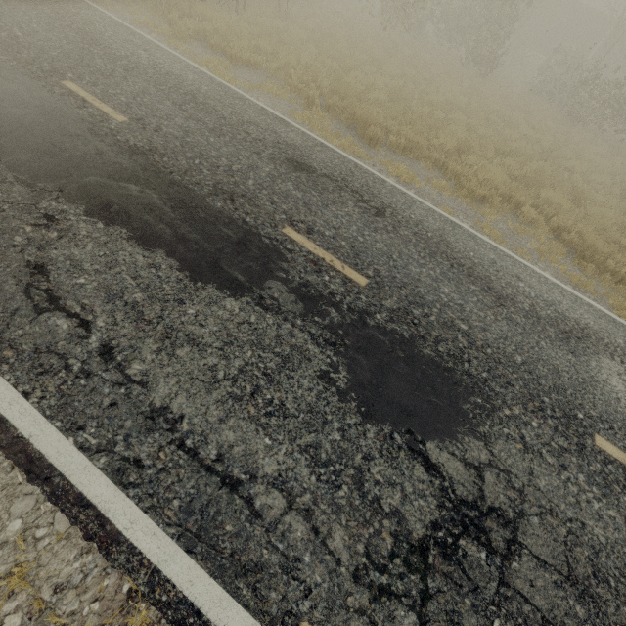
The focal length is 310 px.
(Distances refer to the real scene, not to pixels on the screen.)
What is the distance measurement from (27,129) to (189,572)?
6037 mm

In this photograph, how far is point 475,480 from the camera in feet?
10.5

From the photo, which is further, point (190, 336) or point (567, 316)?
point (567, 316)

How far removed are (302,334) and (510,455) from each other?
105 inches

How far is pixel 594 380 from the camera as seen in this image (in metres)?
4.66

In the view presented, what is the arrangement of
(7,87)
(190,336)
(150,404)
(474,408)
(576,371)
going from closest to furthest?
(150,404), (190,336), (474,408), (576,371), (7,87)

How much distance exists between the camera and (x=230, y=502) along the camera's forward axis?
2.56 meters

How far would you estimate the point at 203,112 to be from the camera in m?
6.41

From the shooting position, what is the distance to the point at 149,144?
16.9 ft

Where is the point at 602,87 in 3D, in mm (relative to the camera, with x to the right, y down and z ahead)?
(15684, -12234, 16984)

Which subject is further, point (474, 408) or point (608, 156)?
point (608, 156)

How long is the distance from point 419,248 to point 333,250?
176 cm

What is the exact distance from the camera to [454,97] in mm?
14430

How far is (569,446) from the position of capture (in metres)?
3.77

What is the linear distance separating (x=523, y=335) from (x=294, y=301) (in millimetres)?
3632

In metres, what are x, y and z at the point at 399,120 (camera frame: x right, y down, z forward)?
(2.67, -5.92, 9.65)

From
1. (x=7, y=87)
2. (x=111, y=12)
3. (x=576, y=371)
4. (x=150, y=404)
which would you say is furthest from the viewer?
(x=111, y=12)

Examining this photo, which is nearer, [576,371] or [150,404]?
[150,404]

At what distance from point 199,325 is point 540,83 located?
92.5 ft

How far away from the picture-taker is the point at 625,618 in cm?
280

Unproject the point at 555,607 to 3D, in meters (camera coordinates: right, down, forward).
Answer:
(2.09, 2.55, 2.71)

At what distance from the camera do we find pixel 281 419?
10.0 feet

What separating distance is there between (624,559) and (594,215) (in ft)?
29.1
